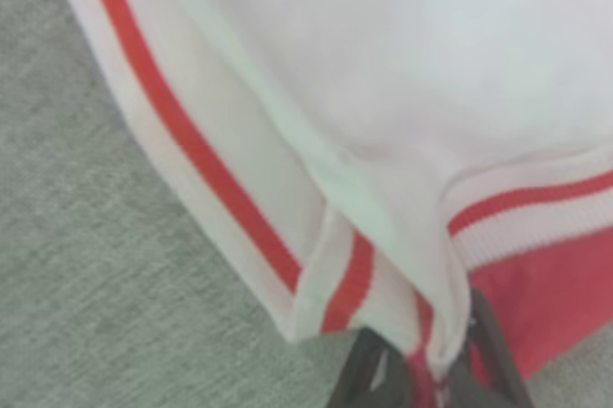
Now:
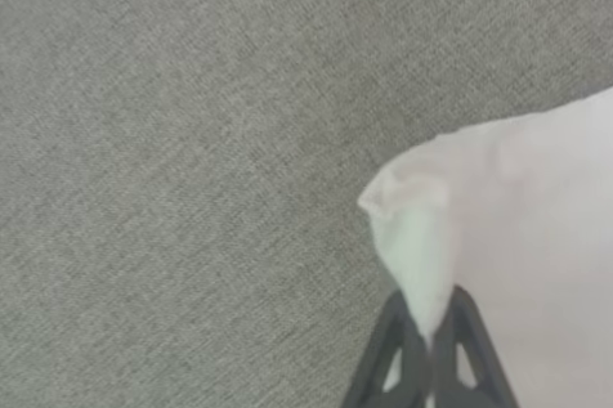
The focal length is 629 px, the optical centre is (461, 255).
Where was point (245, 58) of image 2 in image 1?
out of view
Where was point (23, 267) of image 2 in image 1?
out of view
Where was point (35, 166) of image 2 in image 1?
out of view
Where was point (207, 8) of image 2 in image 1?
out of view
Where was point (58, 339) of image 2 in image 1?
out of view
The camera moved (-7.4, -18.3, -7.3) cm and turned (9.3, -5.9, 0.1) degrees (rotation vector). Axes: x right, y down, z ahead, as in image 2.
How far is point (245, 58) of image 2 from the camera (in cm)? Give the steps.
Same point in image 1: out of view, so can't triangulate
Estimated depth ~ 18.4 cm
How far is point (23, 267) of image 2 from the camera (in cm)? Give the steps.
Same point in image 1: out of view, so can't triangulate
Estimated depth ~ 18.7 cm
